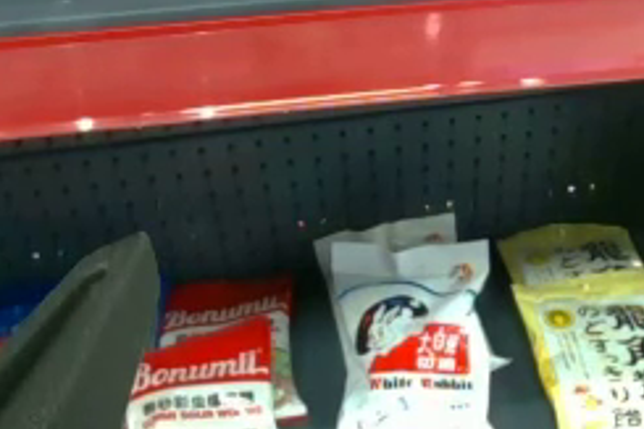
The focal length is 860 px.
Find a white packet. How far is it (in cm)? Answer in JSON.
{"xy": [403, 293], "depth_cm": 76.1}
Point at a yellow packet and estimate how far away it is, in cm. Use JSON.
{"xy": [624, 396], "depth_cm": 74.9}
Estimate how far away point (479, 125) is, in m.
0.826
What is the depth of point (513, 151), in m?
0.849
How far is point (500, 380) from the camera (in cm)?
77.2
